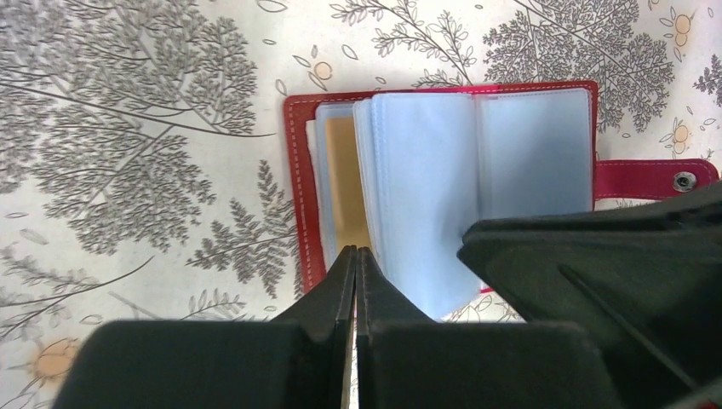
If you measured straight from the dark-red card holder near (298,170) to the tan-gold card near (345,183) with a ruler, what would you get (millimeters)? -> About 23 millimeters, straight-line.
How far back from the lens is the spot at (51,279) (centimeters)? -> Somewhere near 14.2 centimeters.
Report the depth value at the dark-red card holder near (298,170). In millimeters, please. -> It's 159 millimeters away.
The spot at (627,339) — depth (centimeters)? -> I'd say 12.2 centimeters.
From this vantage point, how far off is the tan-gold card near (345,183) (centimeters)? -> 15.2 centimeters or so.
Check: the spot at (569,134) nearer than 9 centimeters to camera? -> nope
